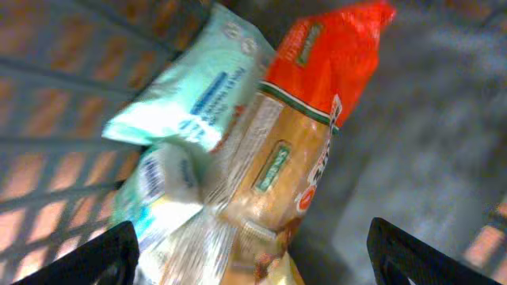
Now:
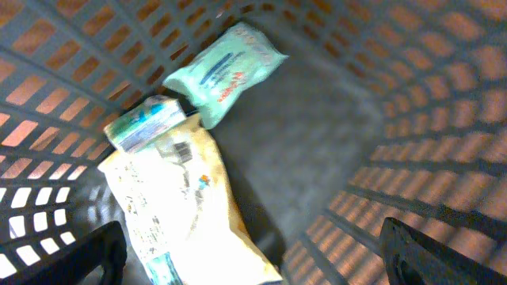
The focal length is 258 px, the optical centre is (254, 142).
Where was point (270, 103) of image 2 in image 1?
hidden
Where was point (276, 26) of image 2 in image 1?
out of view
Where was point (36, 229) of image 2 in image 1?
out of view
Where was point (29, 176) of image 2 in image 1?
out of view
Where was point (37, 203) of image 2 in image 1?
out of view
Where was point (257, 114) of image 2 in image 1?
hidden
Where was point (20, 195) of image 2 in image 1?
out of view
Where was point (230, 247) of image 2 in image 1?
out of view
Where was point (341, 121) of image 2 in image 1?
[443, 103]
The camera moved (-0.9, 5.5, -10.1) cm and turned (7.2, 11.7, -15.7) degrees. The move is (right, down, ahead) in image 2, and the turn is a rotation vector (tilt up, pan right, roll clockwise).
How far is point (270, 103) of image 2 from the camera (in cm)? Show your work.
Same point in image 1: hidden, so can't triangulate
Estimated depth ≈ 31.3 cm
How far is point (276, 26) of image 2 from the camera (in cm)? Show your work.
Same point in image 1: out of view, so can't triangulate
Estimated depth ≈ 32.6 cm
